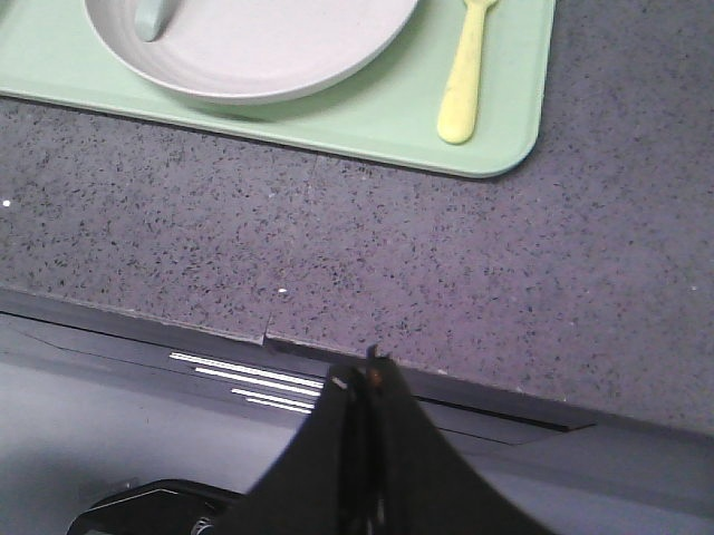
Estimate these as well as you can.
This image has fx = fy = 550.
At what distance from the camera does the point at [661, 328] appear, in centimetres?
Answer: ~28.6 cm
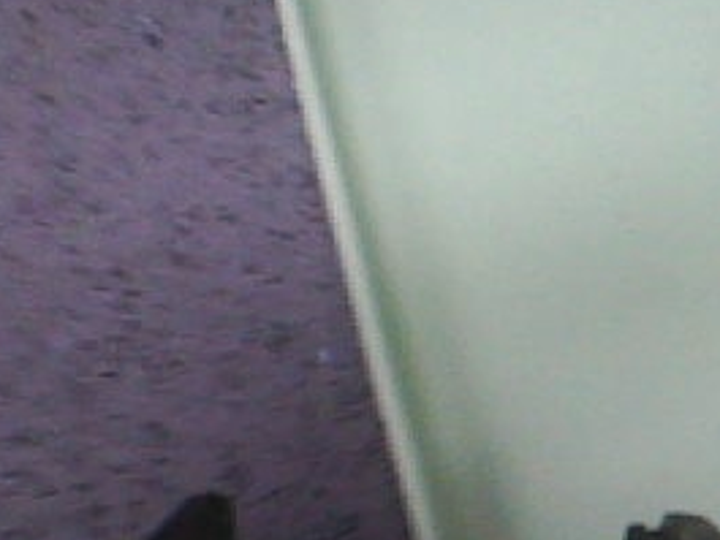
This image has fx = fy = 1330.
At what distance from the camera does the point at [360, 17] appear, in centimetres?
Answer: ~24.7 cm
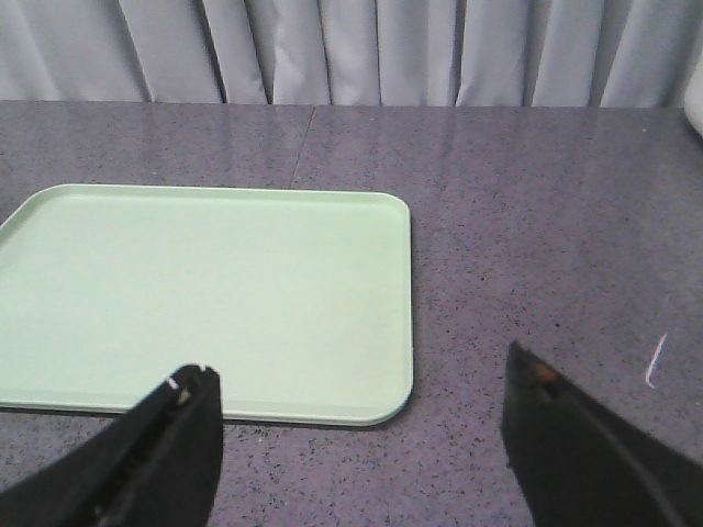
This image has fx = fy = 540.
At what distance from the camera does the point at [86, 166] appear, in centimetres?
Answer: ~61.0 cm
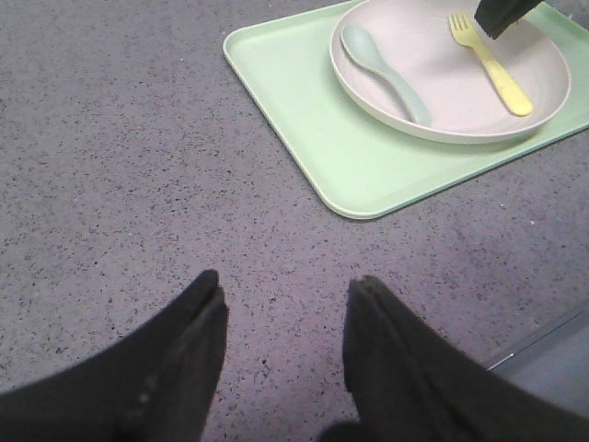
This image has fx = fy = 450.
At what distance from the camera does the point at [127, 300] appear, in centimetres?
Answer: ~30.4 cm
